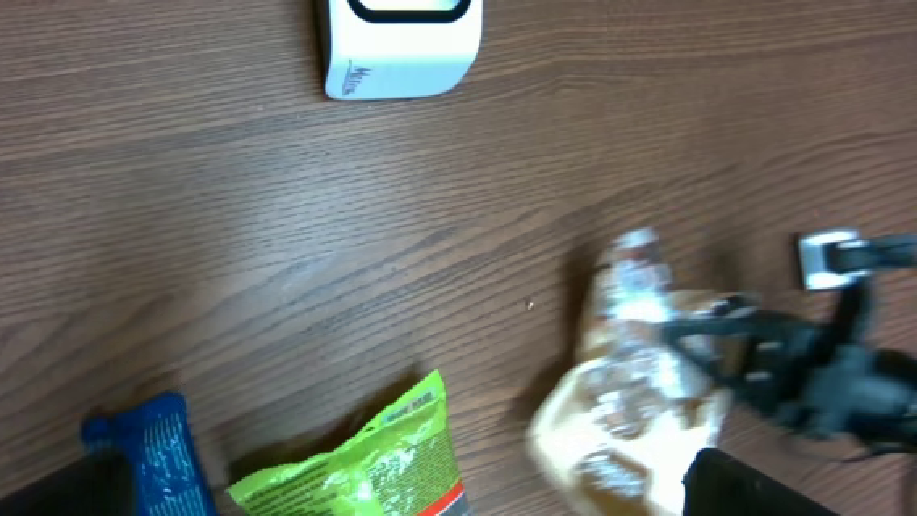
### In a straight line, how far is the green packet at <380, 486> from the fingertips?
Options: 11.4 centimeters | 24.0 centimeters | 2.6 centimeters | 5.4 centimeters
24.0 centimeters

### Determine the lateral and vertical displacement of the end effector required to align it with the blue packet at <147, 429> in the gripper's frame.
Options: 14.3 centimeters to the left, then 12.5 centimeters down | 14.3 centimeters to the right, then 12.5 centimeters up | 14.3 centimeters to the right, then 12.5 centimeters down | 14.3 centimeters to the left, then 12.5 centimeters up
14.3 centimeters to the left, then 12.5 centimeters down

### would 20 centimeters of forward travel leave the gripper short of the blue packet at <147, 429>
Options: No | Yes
No

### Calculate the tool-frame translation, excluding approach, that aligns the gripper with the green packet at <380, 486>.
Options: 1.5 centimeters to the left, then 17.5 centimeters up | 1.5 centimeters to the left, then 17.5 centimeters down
1.5 centimeters to the left, then 17.5 centimeters down

